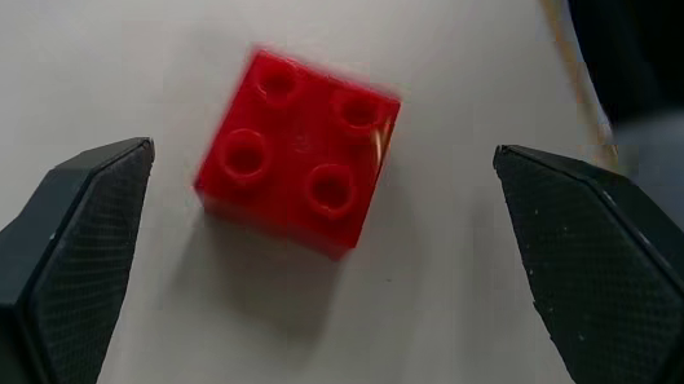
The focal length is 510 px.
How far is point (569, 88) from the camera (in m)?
0.138
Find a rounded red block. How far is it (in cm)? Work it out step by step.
Position in the image: (291, 166)
Edges: (221, 125), (375, 181)
Size in pixels = √((375 − 221)² + (181 − 125)²) = 164 px
Physical size ≈ 3.2 cm
Distance from the camera = focal length × physical size ÷ size in pixels = 510 × 3.2 ÷ 164 = 10.0 cm
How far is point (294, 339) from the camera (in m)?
0.108
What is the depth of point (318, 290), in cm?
11.1
